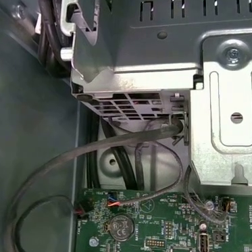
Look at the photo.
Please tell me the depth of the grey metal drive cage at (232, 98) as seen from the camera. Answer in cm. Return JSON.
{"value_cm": 13.2}
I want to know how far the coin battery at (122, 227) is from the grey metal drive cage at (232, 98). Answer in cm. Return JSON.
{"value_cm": 14.1}
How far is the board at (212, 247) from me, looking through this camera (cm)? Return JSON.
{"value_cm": 20.5}
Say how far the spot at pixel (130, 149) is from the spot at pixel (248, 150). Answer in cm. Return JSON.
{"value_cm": 12.1}
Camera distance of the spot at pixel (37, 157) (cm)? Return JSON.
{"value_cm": 16.7}
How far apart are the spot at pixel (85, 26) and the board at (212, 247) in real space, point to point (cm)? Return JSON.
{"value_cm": 18.7}
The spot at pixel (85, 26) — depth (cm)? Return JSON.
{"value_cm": 10.3}
